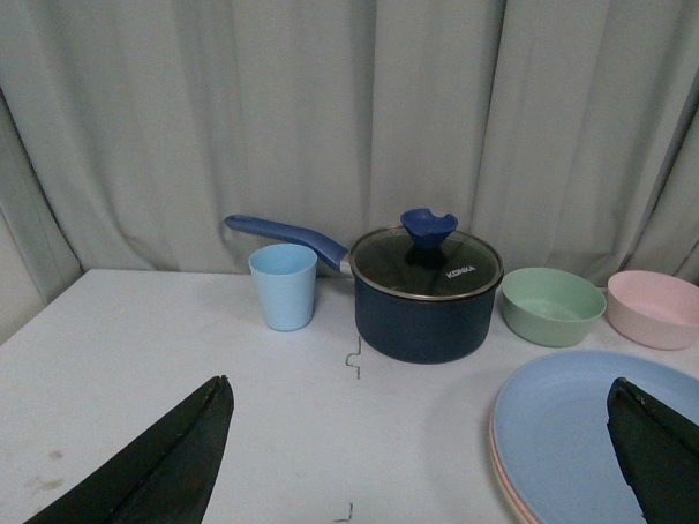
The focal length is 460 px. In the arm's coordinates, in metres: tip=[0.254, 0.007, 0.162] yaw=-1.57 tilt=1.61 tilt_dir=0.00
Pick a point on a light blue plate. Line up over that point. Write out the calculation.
Light blue plate: pixel (549, 416)
Going straight down, the gripper lands: below the image
Gap right in the image ≈ 0.171 m
Gap up in the image ≈ 0.242 m
Image right, in the arm's axes = (cos(yaw), sin(yaw)) = (cos(-1.57), sin(-1.57)) = (0.001, -1.000)
Image up, in the arm's axes = (-sin(yaw), cos(yaw)) = (1.000, 0.001)
Move = gap right · image right + gap up · image up = 0.171 · (0.001, -1.000) + 0.242 · (1.000, 0.001) = (0.242, -0.171) m
Goal = tip + move = (0.254, 0.007) + (0.242, -0.171) = (0.496, -0.164) m
Distance to move = √(0.242² + (-0.171)²) = 0.296 m
Lined up to begin with (within 0.02 m)? 0.296 ≥ 0.02, so no
